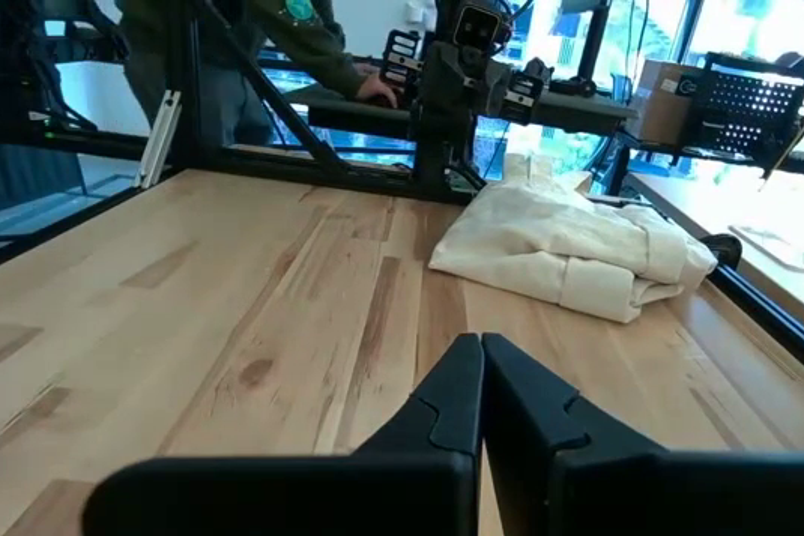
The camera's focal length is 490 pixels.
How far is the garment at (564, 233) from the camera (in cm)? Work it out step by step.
Actual span ~ 27.3 cm
Edge pixels: (469, 206), (706, 275)
Apparent span = sqrt((706 - 469)**2 + (275 - 206)**2) = 247 px
Distance = focal length * actual span / apparent span = 490 * 27.3 / 247 = 54.2 cm
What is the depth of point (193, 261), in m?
0.465
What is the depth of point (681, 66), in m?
2.012
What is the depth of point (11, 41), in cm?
66.5
